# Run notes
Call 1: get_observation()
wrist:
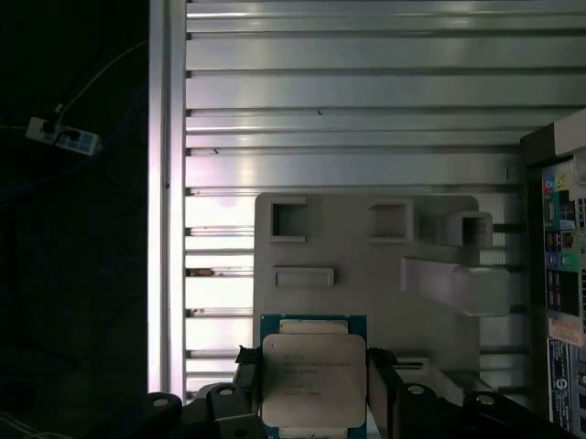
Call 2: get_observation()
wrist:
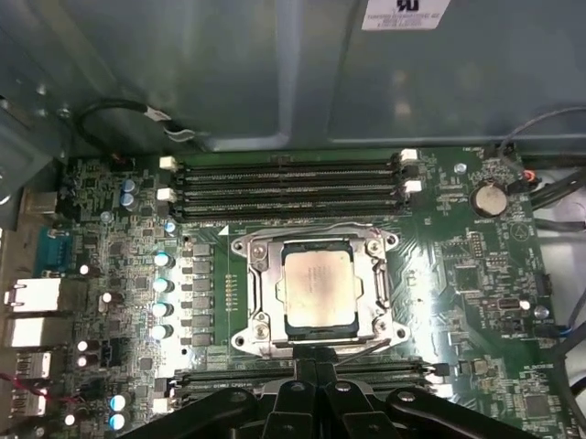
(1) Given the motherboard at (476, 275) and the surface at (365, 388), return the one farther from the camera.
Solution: The motherboard at (476, 275).
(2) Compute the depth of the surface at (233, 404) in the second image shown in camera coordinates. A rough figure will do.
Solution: 10 cm.
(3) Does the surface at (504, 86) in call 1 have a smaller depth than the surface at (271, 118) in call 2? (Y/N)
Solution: N.
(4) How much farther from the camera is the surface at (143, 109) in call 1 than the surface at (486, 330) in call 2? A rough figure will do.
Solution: 97 cm.
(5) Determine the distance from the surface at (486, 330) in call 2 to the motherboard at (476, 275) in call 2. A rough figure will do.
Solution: 3 cm.
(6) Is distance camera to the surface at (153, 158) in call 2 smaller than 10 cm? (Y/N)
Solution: N.
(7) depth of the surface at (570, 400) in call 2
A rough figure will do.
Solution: 20 cm.
